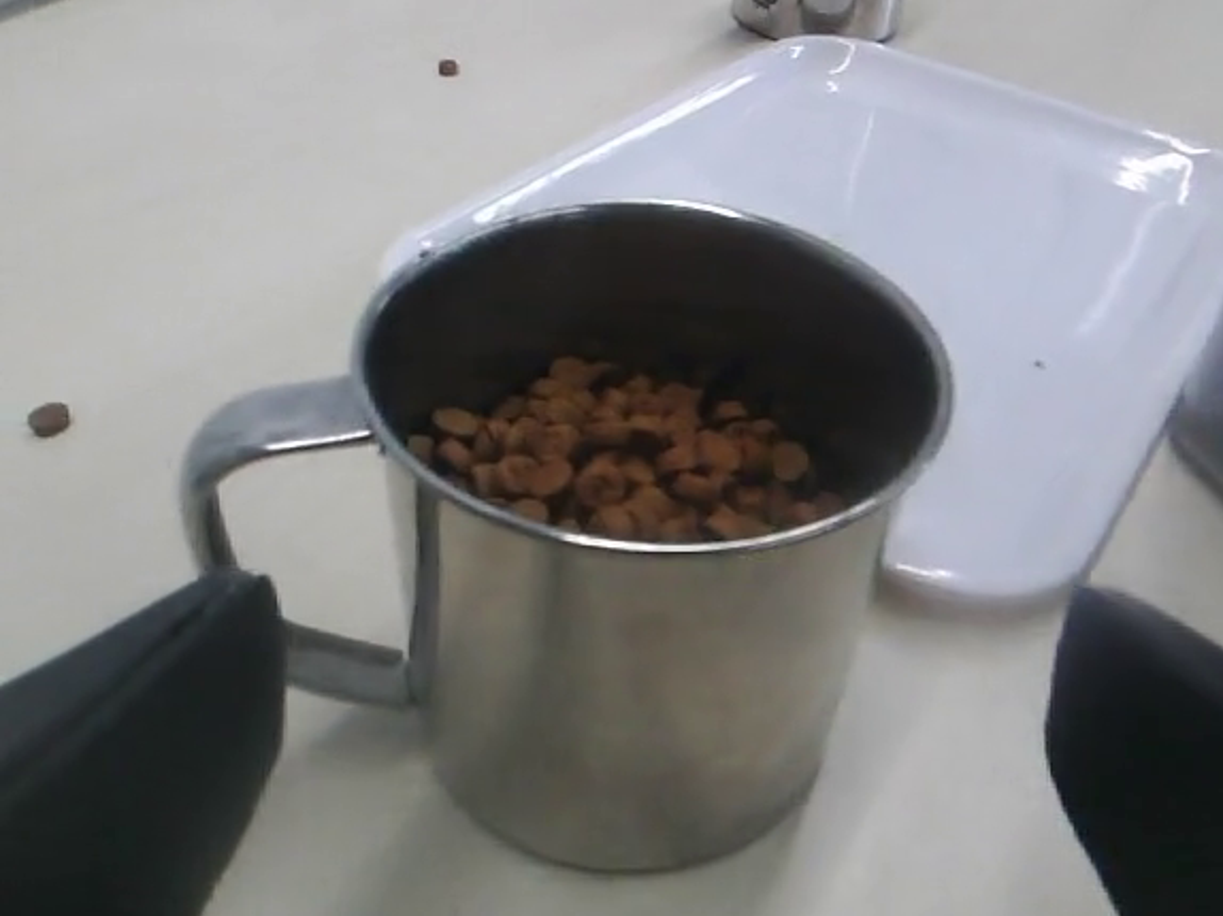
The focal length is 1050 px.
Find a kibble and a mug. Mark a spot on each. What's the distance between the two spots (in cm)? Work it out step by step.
Kibble: at (604, 448), depth: about 17.1 cm
Mug: at (627, 701), depth: about 13.9 cm
Offset in the image plane: about 3.3 cm
Depth offset = 17.1 - 13.9 = 3.2 cm
Straight-line distance = sqrt(offset in the image plane^2 + depth offset^2) = sqrt(3.3^2 + 3.2^2) = 4.6 cm
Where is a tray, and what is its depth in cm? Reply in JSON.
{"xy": [1068, 239], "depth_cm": 32.9}
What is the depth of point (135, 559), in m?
0.207
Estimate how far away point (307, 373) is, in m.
0.255
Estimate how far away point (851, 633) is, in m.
0.156
